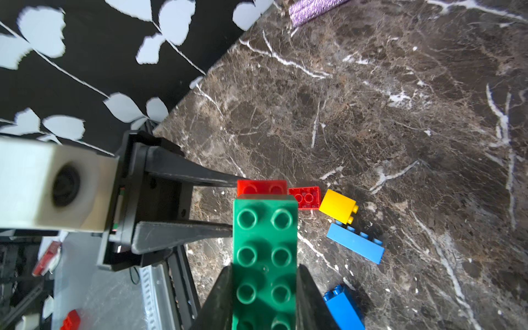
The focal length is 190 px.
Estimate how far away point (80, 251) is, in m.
0.550
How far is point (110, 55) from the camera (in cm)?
44.3
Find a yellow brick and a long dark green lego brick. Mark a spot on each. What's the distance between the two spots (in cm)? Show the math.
Yellow brick: at (338, 206), depth ≈ 25.2 cm
Long dark green lego brick: at (264, 214), depth ≈ 9.1 cm
Offset in the image plane ≈ 10.6 cm
Depth offset = 25.2 − 9.1 = 16.1 cm
Straight-line distance = √(offset in the image plane² + depth offset²) = √(10.6² + 16.1²) = 19.3 cm
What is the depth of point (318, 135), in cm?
32.4
